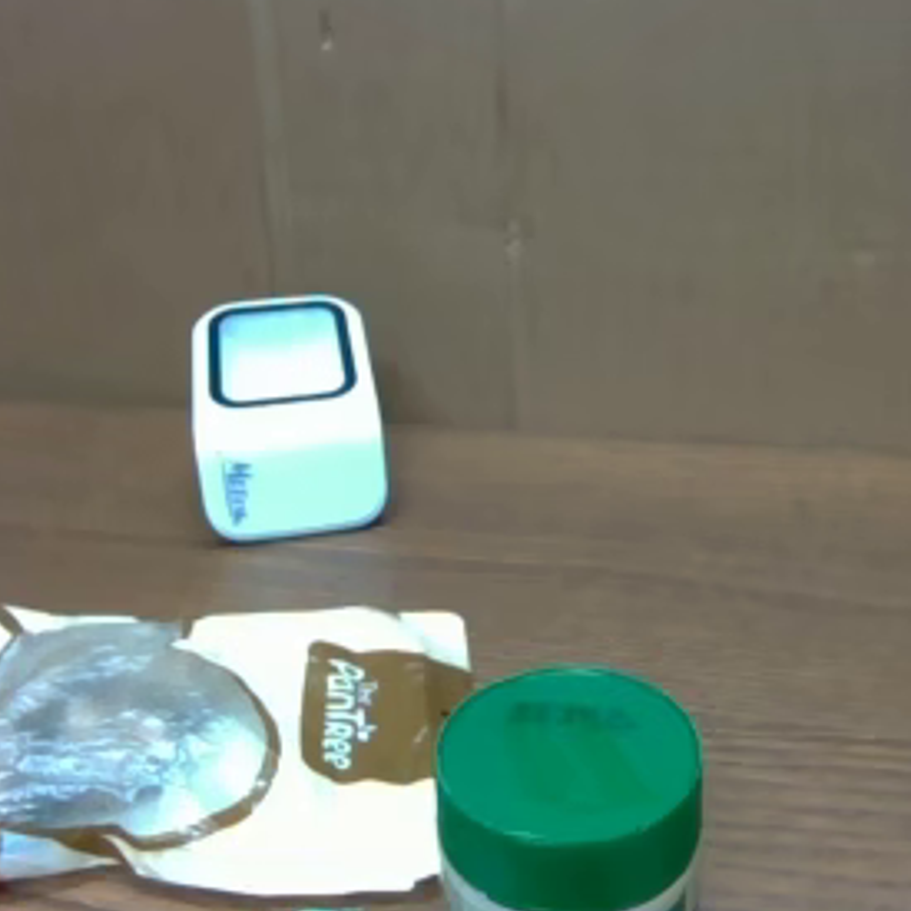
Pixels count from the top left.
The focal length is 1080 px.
Operator: From this view, does the white scanner appear wider than 5 cm? (Y/N)
Robot: Y.
Operator: Identify the direction, left or right, in which the white scanner must move to be horizontally centred in the picture.
Robot: right
